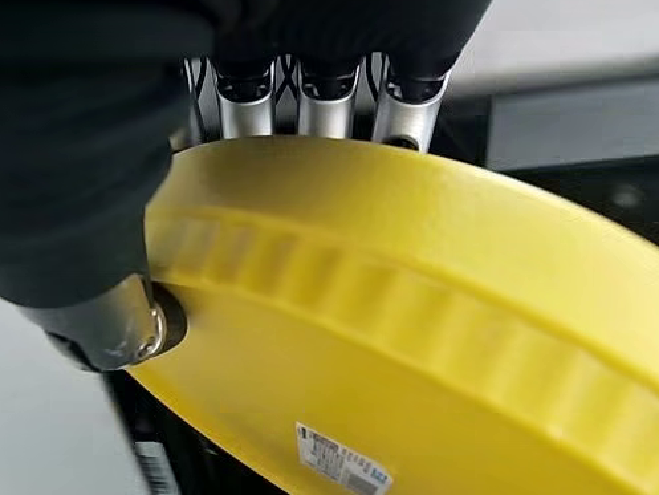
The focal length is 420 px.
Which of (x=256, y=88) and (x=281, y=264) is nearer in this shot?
(x=281, y=264)

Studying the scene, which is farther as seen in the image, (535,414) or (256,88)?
(256,88)

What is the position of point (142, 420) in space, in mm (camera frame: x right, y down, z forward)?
(-109, 100, 236)

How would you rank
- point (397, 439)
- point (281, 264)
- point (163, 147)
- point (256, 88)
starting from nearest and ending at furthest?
point (163, 147)
point (281, 264)
point (256, 88)
point (397, 439)

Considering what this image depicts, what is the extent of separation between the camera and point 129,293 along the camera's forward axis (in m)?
0.074

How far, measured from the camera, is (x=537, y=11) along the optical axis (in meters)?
0.142

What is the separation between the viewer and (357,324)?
0.074m

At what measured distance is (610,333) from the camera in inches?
2.85

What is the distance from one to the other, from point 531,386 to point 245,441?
0.157 meters

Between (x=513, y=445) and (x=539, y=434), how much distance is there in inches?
1.90

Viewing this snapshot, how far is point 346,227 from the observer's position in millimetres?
78

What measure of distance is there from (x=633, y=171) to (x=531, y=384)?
0.453ft

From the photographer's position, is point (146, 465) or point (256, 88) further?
point (146, 465)

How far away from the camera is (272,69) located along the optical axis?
0.113 m

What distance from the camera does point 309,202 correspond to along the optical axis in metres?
0.083

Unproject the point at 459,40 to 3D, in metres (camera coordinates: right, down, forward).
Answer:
(0.025, -0.041, 0.086)

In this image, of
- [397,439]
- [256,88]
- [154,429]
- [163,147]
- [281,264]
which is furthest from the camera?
[154,429]

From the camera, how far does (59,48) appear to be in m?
0.040

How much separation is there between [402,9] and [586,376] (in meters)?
0.067

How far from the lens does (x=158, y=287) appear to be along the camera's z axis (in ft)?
0.319

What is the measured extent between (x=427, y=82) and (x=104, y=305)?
9.6cm

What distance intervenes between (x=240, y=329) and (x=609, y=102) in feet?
0.494

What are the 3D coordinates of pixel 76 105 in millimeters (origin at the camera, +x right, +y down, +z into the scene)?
(-28, -16, 44)
